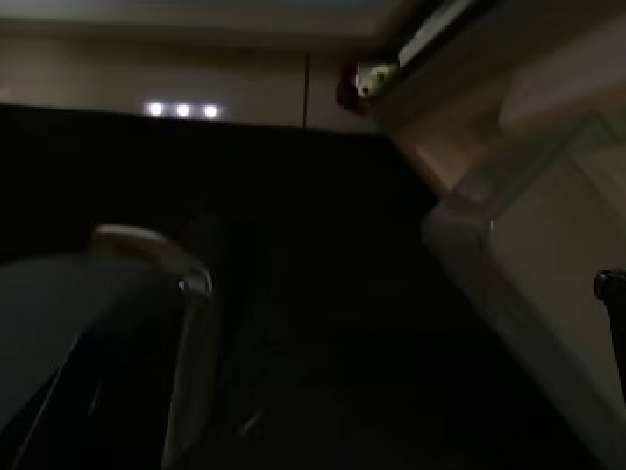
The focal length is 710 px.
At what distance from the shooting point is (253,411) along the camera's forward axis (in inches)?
27.67

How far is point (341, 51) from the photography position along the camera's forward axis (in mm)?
689

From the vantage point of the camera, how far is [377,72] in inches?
26.56

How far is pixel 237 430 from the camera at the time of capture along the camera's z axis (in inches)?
27.50

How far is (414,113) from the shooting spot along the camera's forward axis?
575 mm

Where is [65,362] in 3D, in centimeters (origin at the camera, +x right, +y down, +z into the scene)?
(-2.8, 1.4, 8.2)

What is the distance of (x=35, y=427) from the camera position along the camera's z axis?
2.88 inches

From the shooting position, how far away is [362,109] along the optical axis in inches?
28.22

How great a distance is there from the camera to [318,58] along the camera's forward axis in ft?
2.360

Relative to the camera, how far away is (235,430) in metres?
0.698
